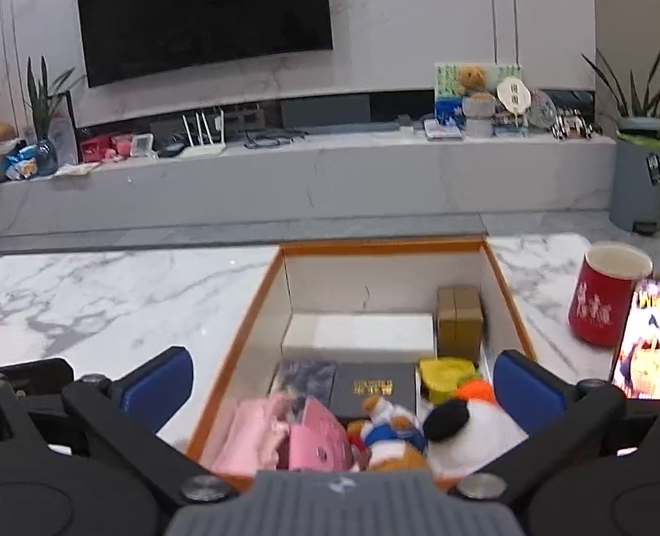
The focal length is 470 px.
Operator: Please report the distance between the lens and the point at (x=352, y=42). [feet] Roughly is fine.
Robot: 6
Operator: Compute the depth of the point at (x=42, y=33) in camera coordinates. [feet] Roughly is fine.
Robot: 6
Operator: Which would the camera see as farther away: the point at (x=358, y=412) or the point at (x=114, y=265)?
Robot: point at (x=114, y=265)
Operator: Could you estimate how far the point at (x=335, y=87) is from the camera? [feet] Roughly is fine.
Robot: 6
Operator: Quick one: depth of the point at (x=555, y=238)? [feet] Roughly is fine.
Robot: 2
